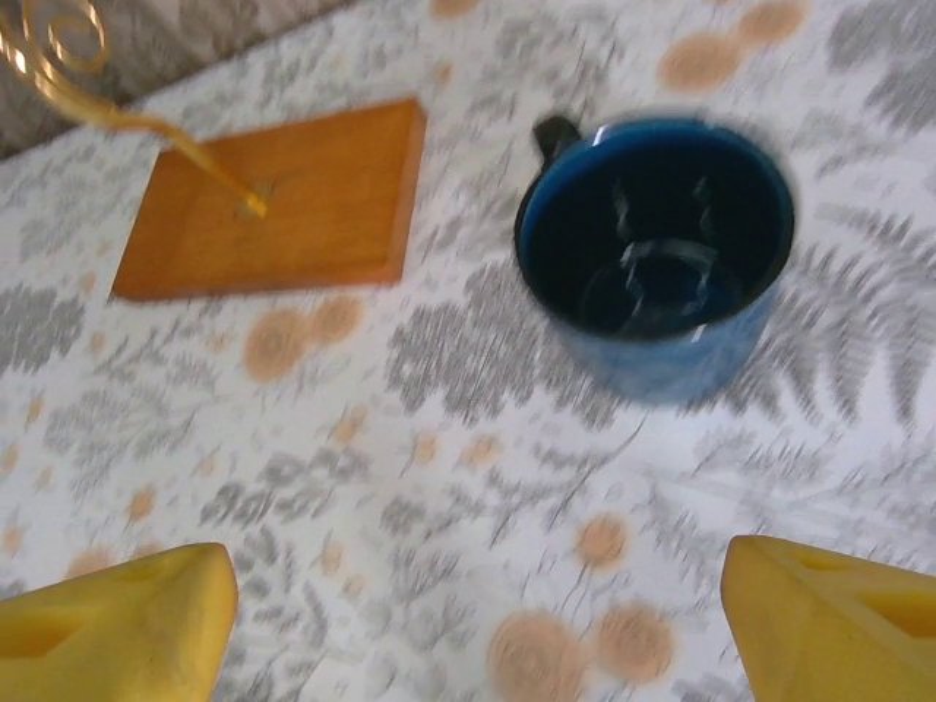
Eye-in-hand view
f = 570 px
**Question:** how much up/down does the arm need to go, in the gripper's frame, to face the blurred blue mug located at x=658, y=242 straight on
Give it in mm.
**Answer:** Just 9 mm up.

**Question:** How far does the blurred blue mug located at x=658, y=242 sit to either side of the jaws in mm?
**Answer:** Estimate: 82 mm right.

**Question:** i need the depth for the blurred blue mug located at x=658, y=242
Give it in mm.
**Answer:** 250 mm or so.

